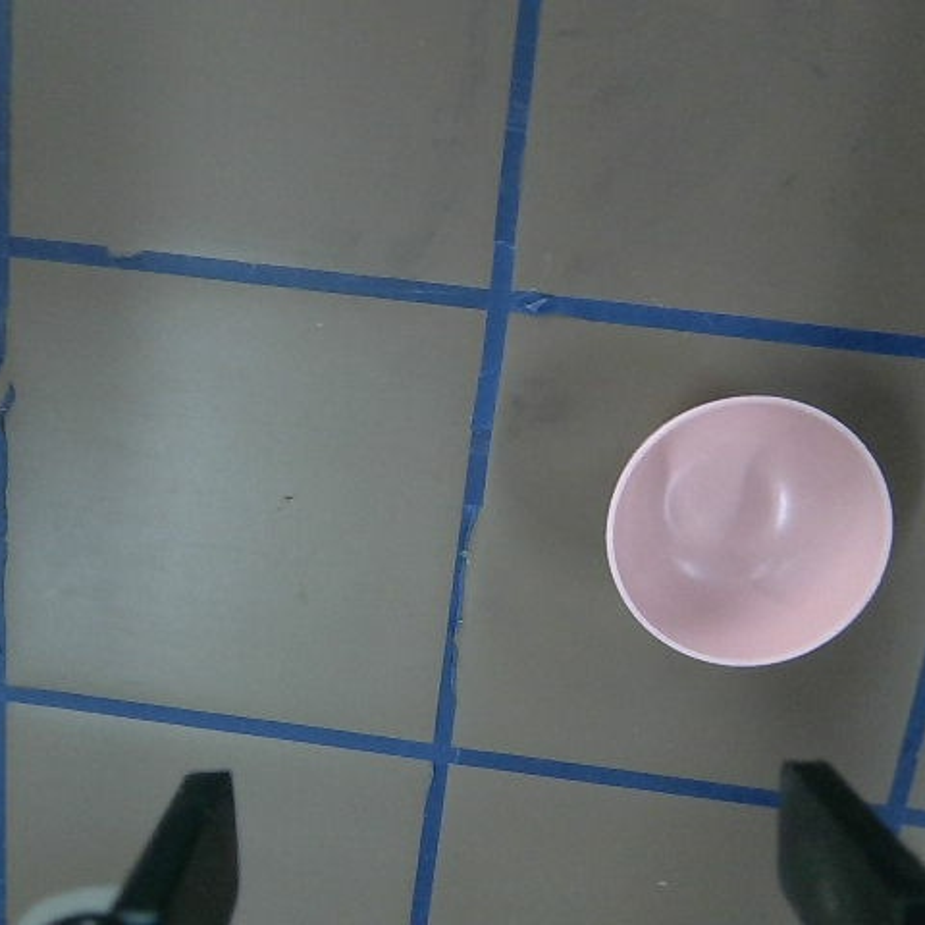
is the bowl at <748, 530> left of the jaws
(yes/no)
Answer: No.
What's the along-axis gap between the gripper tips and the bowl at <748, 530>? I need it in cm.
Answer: 27.6 centimetres.
